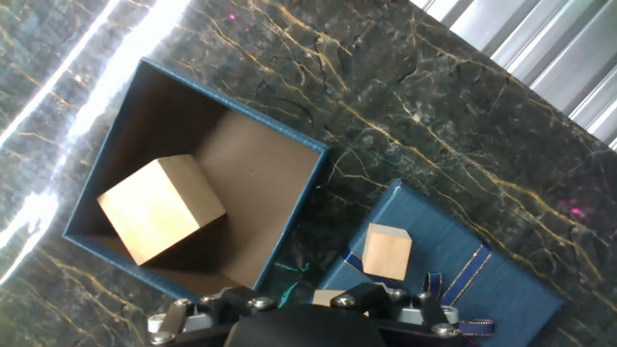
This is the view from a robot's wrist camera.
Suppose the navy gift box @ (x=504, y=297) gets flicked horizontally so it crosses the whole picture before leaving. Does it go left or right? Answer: Left
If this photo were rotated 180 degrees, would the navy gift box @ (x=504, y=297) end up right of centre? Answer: No
